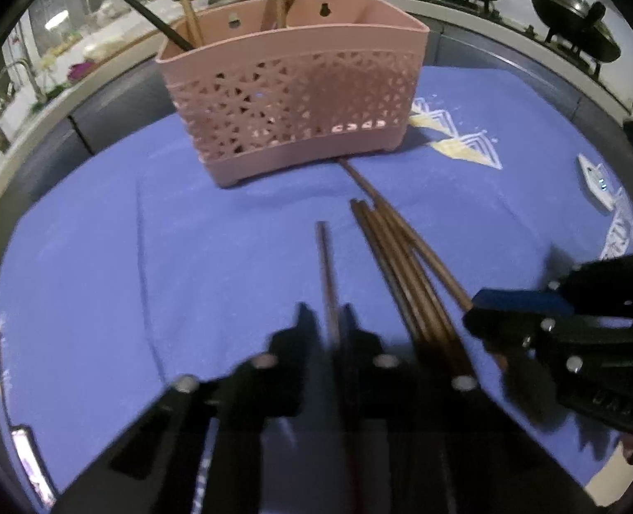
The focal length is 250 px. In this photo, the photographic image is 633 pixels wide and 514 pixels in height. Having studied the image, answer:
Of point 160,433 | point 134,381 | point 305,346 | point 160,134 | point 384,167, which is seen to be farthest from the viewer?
point 160,134

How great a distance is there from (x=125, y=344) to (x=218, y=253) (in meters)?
0.088

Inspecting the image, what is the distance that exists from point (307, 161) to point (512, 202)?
0.561ft

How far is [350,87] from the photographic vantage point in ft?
0.427

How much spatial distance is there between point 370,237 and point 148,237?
0.154 m

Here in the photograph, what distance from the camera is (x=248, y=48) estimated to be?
9.3 centimetres

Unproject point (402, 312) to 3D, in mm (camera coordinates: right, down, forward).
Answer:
(45, 30, 127)

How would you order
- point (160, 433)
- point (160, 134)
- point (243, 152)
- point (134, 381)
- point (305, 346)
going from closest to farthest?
point (160, 433), point (305, 346), point (134, 381), point (243, 152), point (160, 134)

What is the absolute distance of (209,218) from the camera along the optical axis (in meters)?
0.161

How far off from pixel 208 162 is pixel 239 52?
0.252 feet

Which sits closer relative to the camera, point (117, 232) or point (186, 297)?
point (186, 297)

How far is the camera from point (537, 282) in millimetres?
130

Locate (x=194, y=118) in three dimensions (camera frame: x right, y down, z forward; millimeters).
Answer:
(-71, -80, 120)

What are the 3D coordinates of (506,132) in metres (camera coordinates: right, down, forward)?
(0.225, -0.148, 0.214)

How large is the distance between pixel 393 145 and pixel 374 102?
0.047 meters

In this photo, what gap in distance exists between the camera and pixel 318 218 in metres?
0.157

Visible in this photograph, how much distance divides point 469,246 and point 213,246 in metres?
0.164

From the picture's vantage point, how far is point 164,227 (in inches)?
6.28

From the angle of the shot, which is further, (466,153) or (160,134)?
(160,134)

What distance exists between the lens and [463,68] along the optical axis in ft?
1.063

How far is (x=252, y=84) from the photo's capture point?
0.113m

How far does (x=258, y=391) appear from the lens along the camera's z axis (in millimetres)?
66
